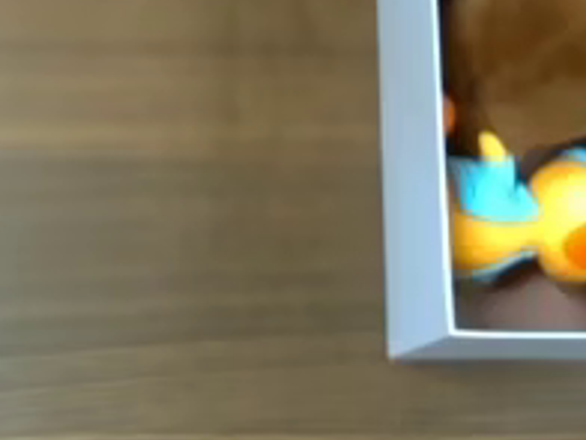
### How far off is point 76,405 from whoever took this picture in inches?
Maybe 16.2 inches.

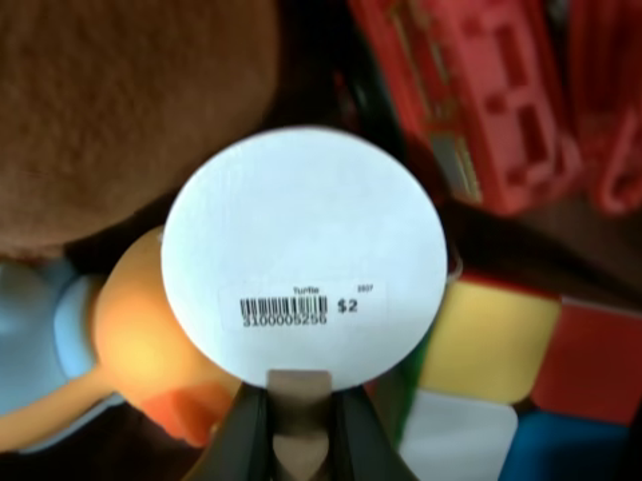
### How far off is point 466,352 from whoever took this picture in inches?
Maybe 3.9 inches.

